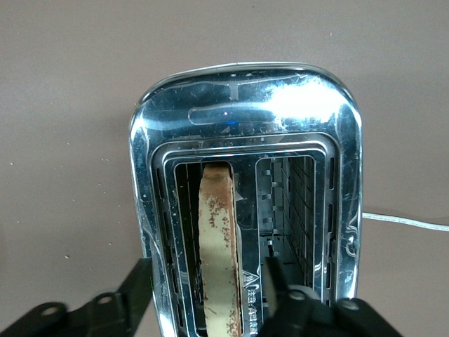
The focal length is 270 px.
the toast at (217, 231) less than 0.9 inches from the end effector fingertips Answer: no
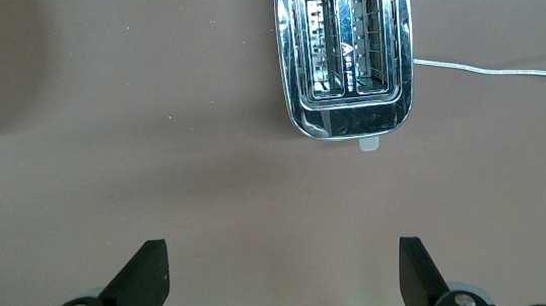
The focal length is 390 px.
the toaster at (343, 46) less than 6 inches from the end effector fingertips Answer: no
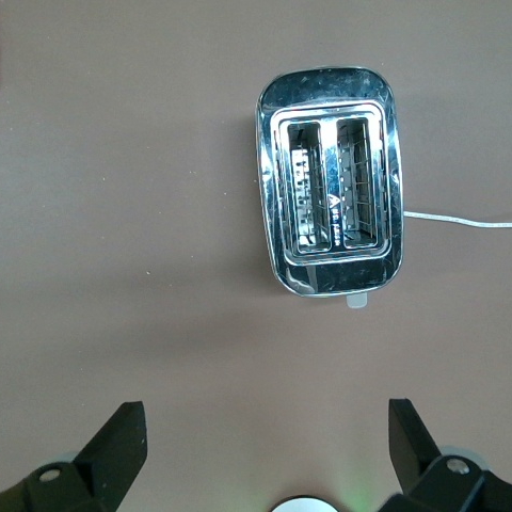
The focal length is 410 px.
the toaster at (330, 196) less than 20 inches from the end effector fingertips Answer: yes
